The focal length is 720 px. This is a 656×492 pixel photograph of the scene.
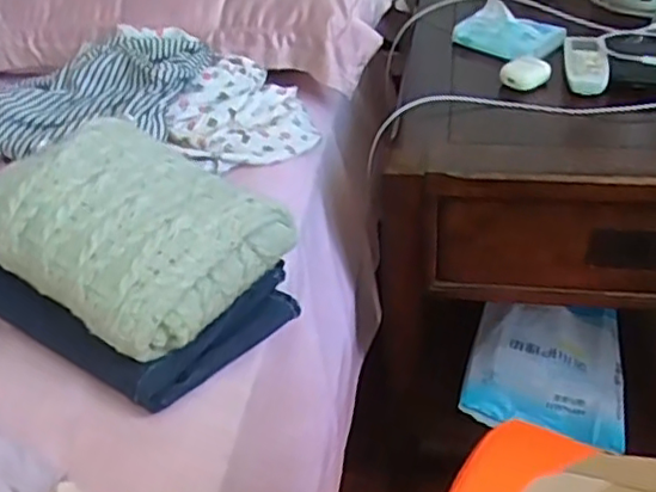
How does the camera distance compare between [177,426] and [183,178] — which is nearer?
[177,426]

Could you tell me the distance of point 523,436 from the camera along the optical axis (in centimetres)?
95.1

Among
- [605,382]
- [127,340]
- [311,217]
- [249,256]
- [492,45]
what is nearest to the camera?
[127,340]

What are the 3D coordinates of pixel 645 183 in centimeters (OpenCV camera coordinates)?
(32.6, -6.4, 73.8)

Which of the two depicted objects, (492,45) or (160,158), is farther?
(492,45)

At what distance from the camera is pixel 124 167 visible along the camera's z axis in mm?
633

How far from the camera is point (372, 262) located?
1031 mm

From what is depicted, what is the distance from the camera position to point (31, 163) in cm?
63.8

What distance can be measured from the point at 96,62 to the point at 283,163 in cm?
26.7

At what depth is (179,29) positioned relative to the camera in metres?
0.965

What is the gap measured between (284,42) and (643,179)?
19.01 inches

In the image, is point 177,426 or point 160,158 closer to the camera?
point 177,426

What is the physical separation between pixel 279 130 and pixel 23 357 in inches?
15.86

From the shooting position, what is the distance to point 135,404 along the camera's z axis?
0.570 m

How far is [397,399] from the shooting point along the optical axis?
3.557ft

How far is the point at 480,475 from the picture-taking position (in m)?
0.909

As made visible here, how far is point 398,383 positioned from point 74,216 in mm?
621

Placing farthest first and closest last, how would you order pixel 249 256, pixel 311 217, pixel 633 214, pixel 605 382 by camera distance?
pixel 605 382
pixel 311 217
pixel 633 214
pixel 249 256

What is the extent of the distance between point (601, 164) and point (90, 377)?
554 mm

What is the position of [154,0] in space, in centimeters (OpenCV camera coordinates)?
(-23.4, -33.1, 97.9)

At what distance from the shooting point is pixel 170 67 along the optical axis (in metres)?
0.877

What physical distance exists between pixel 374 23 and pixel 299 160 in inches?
11.95

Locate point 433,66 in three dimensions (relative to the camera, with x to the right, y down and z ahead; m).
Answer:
(0.160, -0.274, 1.101)
